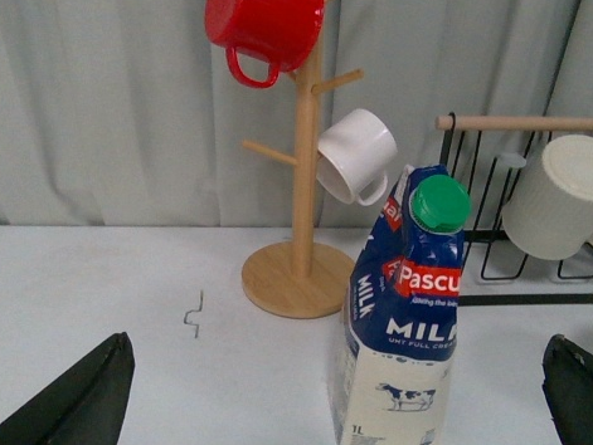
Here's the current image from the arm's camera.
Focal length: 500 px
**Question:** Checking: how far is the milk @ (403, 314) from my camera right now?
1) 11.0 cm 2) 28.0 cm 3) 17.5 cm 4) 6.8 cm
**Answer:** 2

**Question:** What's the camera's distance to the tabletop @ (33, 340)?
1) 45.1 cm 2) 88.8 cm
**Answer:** 1

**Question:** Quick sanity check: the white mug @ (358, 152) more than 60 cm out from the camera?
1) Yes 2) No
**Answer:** 2

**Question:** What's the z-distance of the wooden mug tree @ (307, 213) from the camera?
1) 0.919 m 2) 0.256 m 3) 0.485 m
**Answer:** 3

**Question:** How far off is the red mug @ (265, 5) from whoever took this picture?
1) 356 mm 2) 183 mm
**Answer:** 1

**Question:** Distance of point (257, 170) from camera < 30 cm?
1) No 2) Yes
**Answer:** 1

